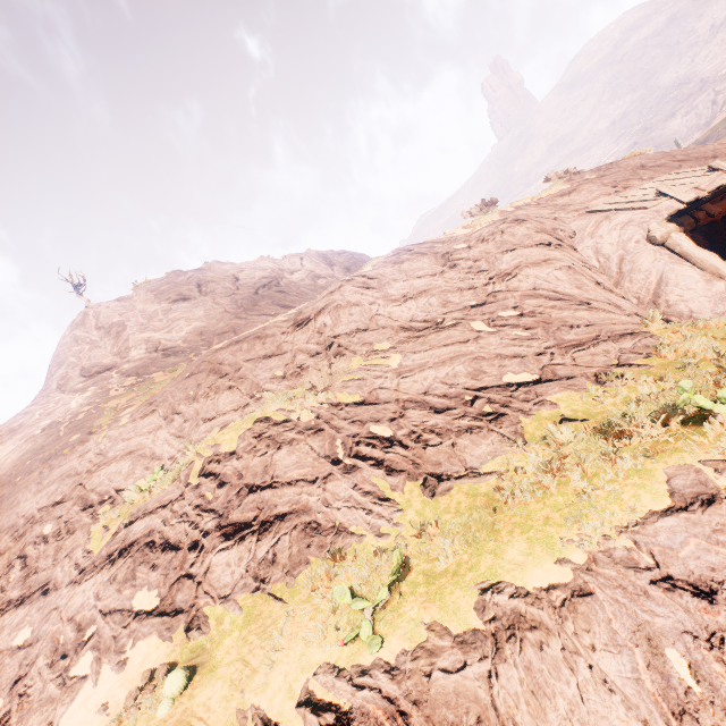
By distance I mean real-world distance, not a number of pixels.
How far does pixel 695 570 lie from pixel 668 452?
1.12 m

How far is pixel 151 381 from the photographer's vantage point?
17.6m

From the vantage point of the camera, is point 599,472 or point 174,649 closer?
point 599,472

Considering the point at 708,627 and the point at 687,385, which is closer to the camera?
the point at 708,627

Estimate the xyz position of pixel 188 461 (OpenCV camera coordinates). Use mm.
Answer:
(-3909, 2203, 8148)

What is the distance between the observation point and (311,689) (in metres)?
3.09

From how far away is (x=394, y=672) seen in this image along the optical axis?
2.89 meters

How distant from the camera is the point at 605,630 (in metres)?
2.68

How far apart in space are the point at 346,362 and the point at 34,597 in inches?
301

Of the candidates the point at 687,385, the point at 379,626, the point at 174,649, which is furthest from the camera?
the point at 174,649

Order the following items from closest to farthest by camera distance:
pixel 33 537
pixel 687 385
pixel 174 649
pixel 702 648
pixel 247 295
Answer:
pixel 702 648 → pixel 687 385 → pixel 174 649 → pixel 33 537 → pixel 247 295

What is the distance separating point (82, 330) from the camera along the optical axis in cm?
2898

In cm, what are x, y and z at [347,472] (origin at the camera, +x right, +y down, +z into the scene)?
(-24, 173, 575)

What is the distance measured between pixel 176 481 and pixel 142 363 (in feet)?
61.2

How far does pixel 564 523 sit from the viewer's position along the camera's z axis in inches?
135

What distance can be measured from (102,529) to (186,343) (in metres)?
19.3

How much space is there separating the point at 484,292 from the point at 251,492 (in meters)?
7.34

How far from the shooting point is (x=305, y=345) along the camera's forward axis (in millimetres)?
10672

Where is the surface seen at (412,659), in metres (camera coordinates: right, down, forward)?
(0.40, 2.38, 2.91)

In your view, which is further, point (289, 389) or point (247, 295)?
point (247, 295)

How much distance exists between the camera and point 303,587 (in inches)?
175

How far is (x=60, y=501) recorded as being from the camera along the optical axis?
9812 mm

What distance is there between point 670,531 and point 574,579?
36.0 inches
